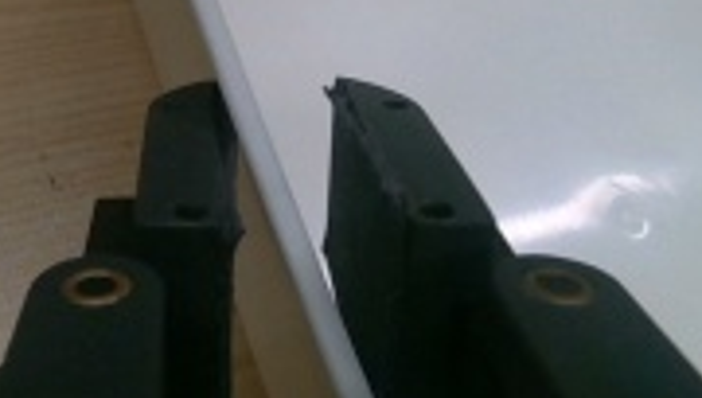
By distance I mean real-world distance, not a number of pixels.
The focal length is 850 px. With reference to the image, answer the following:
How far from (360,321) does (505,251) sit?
17 millimetres

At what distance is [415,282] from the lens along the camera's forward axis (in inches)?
3.13

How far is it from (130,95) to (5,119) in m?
0.028

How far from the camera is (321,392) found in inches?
3.44

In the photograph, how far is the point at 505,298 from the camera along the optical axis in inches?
2.91

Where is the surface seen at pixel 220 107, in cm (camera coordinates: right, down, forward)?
(-1.5, -1.0, 9.5)

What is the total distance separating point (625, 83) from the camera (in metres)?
0.217

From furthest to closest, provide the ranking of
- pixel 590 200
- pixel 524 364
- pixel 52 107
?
pixel 590 200 > pixel 52 107 > pixel 524 364

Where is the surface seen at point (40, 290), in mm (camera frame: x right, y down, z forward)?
(-25, 8, 67)

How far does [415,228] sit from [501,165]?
0.412ft

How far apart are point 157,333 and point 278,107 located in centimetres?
13.1

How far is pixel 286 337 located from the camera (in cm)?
9.9

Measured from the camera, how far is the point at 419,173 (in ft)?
0.279

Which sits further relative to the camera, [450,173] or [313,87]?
[313,87]

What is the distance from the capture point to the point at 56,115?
0.592ft

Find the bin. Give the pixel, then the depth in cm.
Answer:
[614,29], 22.2 cm

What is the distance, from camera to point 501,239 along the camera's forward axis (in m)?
0.080

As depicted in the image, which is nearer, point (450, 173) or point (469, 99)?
point (450, 173)
